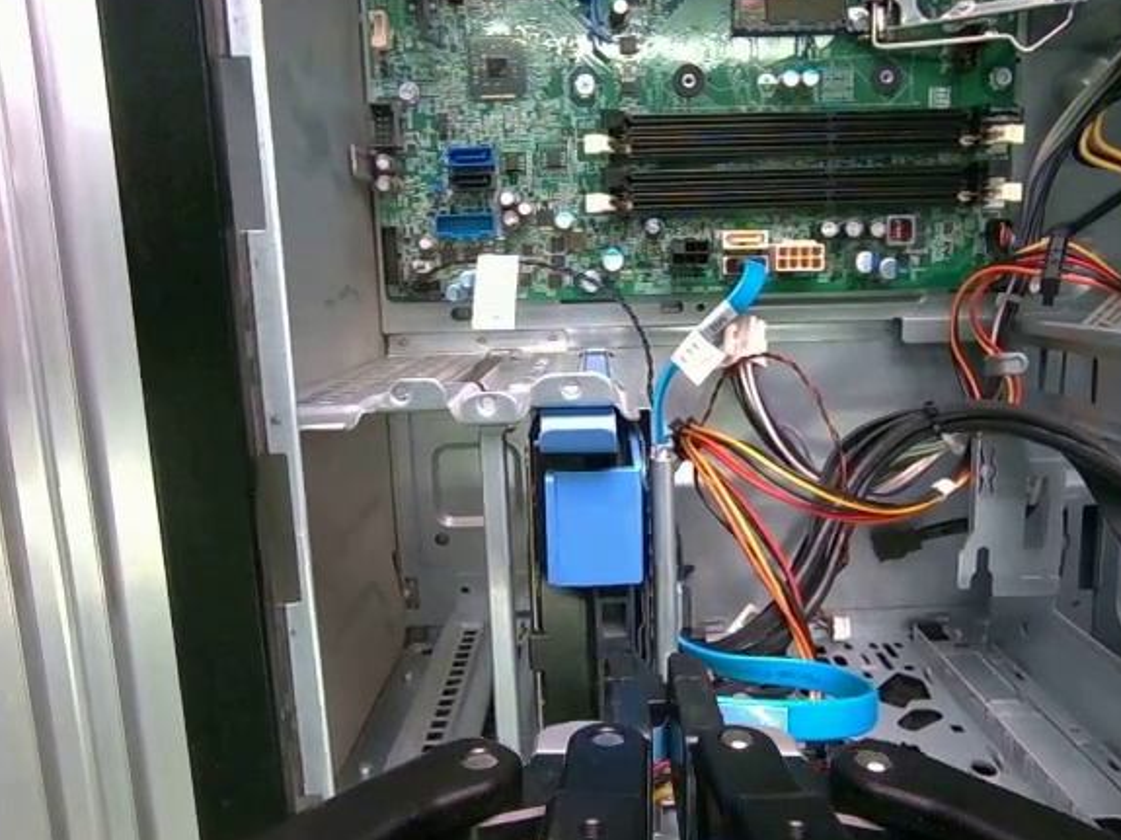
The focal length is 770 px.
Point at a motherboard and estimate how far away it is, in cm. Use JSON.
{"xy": [636, 100], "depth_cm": 29.0}
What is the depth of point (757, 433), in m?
0.318
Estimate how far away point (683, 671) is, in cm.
14.7
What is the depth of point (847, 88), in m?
0.290
